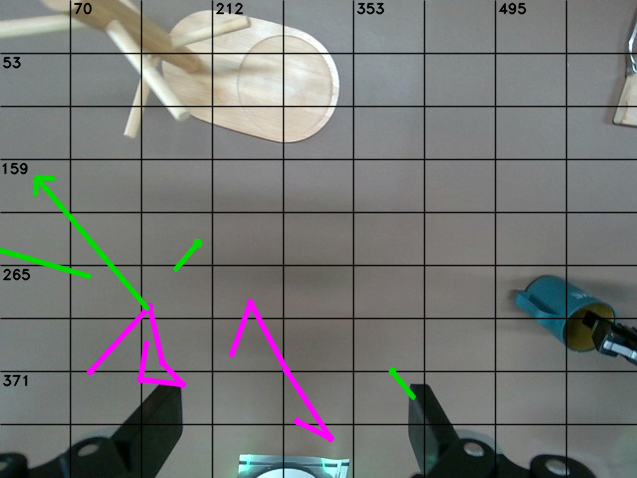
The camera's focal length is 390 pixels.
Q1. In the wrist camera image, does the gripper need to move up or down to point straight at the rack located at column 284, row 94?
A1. up

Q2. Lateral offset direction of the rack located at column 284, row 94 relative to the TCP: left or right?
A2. left

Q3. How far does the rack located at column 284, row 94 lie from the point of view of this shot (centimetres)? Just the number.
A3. 49.0

